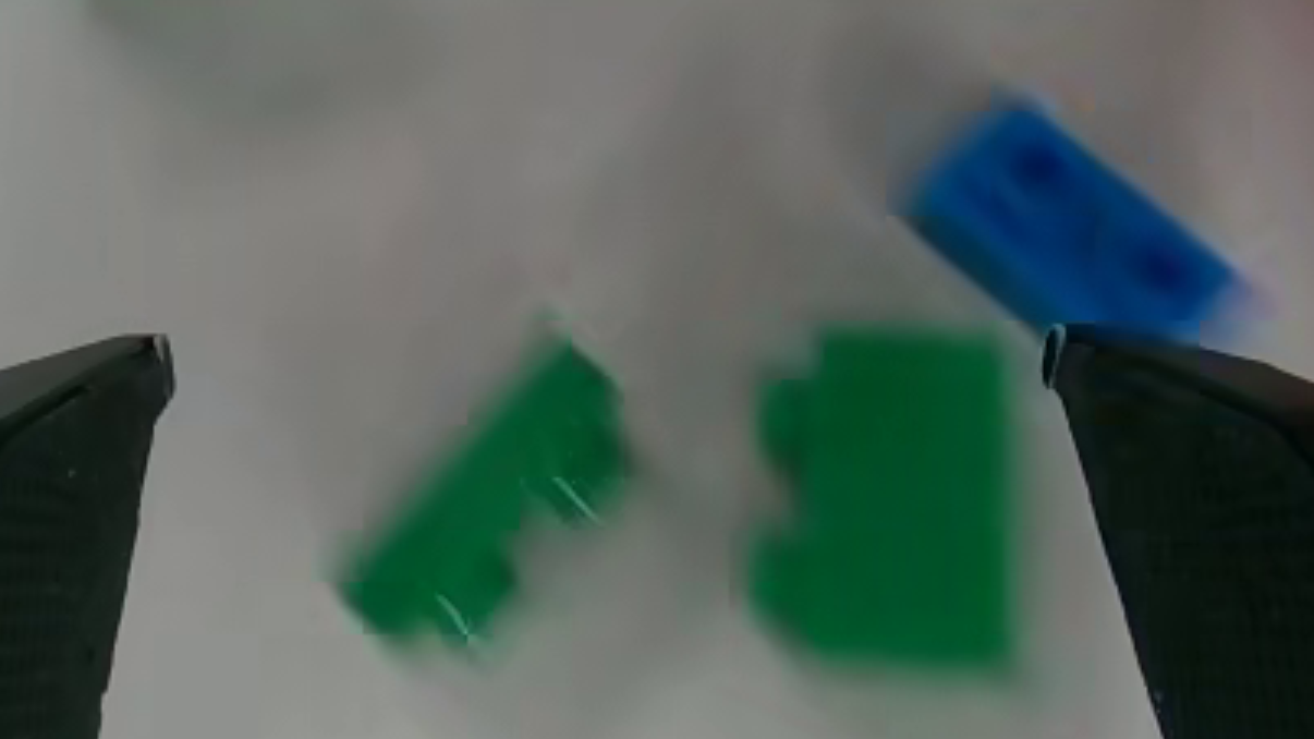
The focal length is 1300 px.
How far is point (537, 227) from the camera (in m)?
0.156
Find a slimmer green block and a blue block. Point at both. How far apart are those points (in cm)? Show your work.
Slimmer green block: at (488, 485), depth: about 12.9 cm
Blue block: at (1063, 223), depth: about 13.7 cm
Offset across the image: about 6.6 cm
Depth offset = 13.7 - 12.9 = 0.8 cm
Straight-line distance = sqrt(offset across the image^2 + depth offset^2) = sqrt(6.6^2 + 0.8^2) = 6.6 cm
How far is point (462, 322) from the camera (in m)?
0.153
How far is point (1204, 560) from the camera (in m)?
0.082
